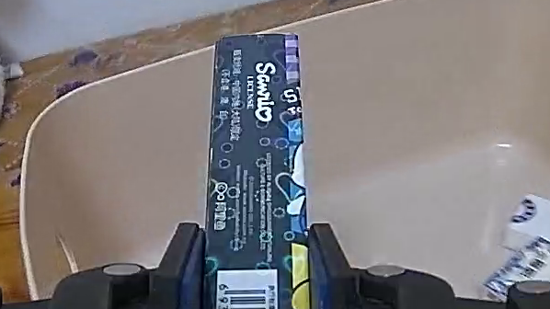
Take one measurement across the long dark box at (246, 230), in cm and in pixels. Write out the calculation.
True size ≈ 1.9 cm
Opposite edges: (205, 230), (305, 230)
Apparent size = 305 − 205 = 100 px
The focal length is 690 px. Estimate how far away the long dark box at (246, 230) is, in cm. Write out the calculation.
Depth = focal length × true size ÷ apparent size = 690 × 1.9 ÷ 100 = 13.1 cm
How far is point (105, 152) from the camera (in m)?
0.342
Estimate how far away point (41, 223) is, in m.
0.269
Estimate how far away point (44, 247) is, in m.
0.258
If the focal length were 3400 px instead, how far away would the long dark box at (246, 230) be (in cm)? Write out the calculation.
Depth = focal length × true size ÷ apparent size = 3400 × 1.9 ÷ 100 = 64.6 cm
